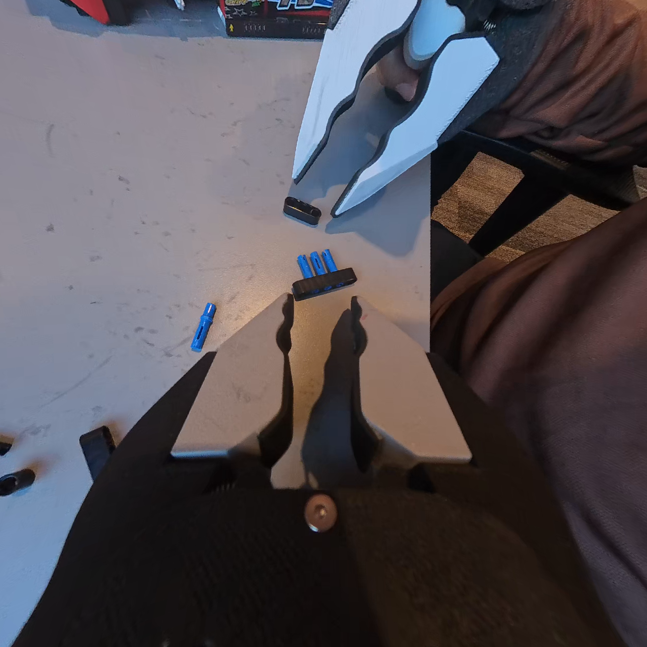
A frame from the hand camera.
distance camera the spot at pixel (388, 220) 19.0 cm
Work out how far the pale counter at (140, 175) is from the loose blue pin at (203, 327). 9.6 cm
What depth does the camera see the loose blue pin at (203, 327) at? 13.4 cm
The spot at pixel (201, 130) and the spot at pixel (222, 322): which is further from the camera? The spot at pixel (201, 130)
Report the depth value at the pale counter at (140, 175). 15.1 cm
Guess how far the spot at pixel (267, 341) is from the lens. 9.8 cm
Check whether the distance from the camera to the spot at pixel (126, 130) exceeds 30 cm. Reply YES or NO. NO
depth check: the spot at pixel (359, 341) beyond the spot at pixel (597, 105)? Reply YES or NO. NO
